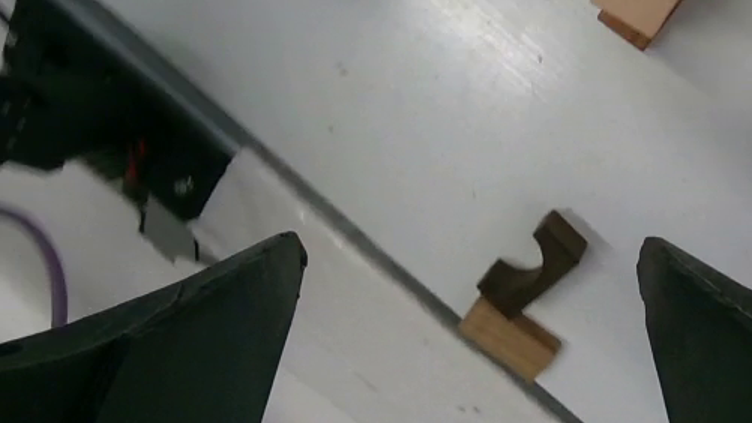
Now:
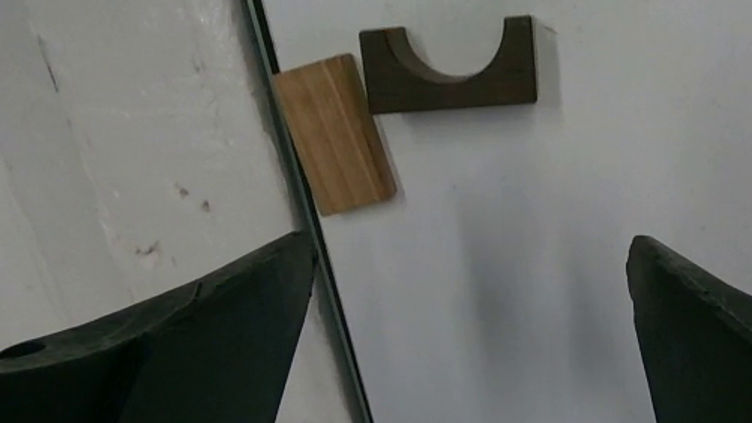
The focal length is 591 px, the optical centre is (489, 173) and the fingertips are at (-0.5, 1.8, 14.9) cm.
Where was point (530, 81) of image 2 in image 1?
[571, 252]
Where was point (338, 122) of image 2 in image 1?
[502, 328]
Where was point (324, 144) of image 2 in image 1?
[504, 344]
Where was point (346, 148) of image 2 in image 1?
[516, 339]
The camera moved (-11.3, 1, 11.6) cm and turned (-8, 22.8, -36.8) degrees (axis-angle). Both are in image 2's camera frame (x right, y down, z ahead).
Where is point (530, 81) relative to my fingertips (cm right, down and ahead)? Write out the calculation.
Match in image 1: (571, 252)
Lens distortion: small
Without the rotation = (571, 252) rotated by (8, -22.8, 36.8) degrees = (308, 134)
Parallax in x = 308 − 530 = -222 px
Pixels from centre = 308 − 489 = -181 px
Depth = (focal length × move right − pixels from centre × move ahead) ÷ parallax = (591 × (-11.3) − (-181) × 11.6) ÷ (-222) = (-6678.3 − (-2099.6)) ÷ (-222) = -4578.7 ÷ (-222) = 20.6 cm
Right of the camera = (x − centre x) × depth ÷ focal length = (530 − 489) × 20.6 ÷ 591 = 1.4 cm
Down from the camera = (y − centre y) × depth ÷ focal length = (81 − 173) × 20.6 ÷ 591 = -3.2 cm
Offset = (right, down, depth) − fingertips = (1.4, -3.2, 20.6) − (-0.5, 1.8, 14.9) = (1.9, -5.0, 5.7) cm
Between the fingers? no
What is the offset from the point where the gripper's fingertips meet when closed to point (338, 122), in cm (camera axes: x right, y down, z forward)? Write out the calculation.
Match in image 1: (502, 328)
Lens distortion: small
Without the rotation = (502, 328) rotated by (8, -22.8, 36.8) degrees = (195, 156)
Parallax in x = 195 − 338 = -143 px
Pixels from centre = 195 − 489 = -294 px
Depth = (focal length × move right − pixels from centre × move ahead) ÷ parallax = (591 × (-11.3) − (-294) × 11.6) ÷ (-143) = (-6678.3 − (-3410.4)) ÷ (-143) = -3267.9 ÷ (-143) = 22.9 cm
Right of the camera = (x − centre x) × depth ÷ focal length = (338 − 489) × 22.9 ÷ 591 = -5.9 cm
Down from the camera = (y − centre y) × depth ÷ focal length = (122 − 173) × 22.9 ÷ 591 = -2.0 cm
Offset = (right, down, depth) − fingertips = (-5.9, -2.0, 22.9) − (-0.5, 1.8, 14.9) = (-5.4, -3.8, 8.0) cm
Between the fingers? no
